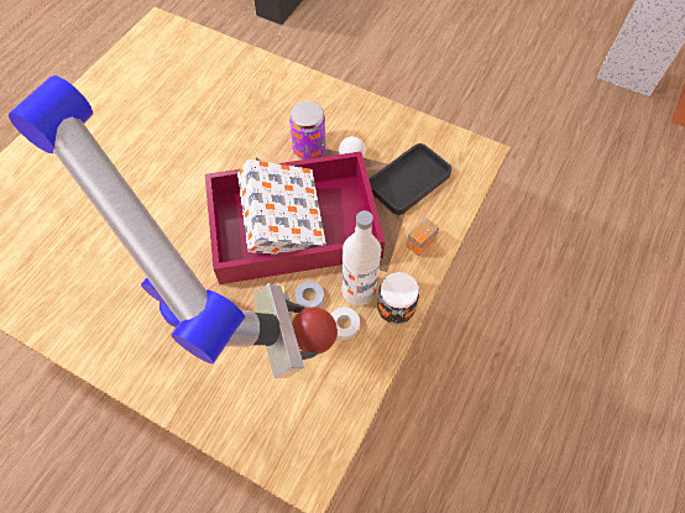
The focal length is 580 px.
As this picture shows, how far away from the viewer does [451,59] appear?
2.581 metres

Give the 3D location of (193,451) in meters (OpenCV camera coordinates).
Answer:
(-0.452, 0.592, 1.754)

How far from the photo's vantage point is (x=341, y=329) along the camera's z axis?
4.080 ft

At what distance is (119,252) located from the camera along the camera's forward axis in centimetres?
135.1

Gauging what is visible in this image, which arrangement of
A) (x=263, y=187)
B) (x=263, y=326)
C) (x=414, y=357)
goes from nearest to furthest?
(x=263, y=326), (x=263, y=187), (x=414, y=357)

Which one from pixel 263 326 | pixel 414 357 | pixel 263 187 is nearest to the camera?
pixel 263 326

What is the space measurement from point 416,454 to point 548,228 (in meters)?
0.973

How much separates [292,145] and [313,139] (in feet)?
0.275

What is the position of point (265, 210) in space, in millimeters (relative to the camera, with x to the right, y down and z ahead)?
(-167, -99, 1247)

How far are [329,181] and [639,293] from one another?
4.117ft

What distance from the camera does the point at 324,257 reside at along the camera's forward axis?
1296 mm

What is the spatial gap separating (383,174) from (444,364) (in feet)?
2.435

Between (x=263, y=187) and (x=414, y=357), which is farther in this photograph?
(x=414, y=357)

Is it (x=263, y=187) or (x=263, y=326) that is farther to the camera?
(x=263, y=187)

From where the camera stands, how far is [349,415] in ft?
3.849

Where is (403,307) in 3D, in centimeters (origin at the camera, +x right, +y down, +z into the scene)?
(12.6, 10.4, 119.5)

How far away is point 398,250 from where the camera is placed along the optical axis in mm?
1362

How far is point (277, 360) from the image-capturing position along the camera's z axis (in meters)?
0.879

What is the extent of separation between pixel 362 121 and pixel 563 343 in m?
1.015

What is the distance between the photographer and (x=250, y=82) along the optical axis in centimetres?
162.2

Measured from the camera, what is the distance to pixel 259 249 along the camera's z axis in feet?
4.085

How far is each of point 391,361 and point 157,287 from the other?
594mm
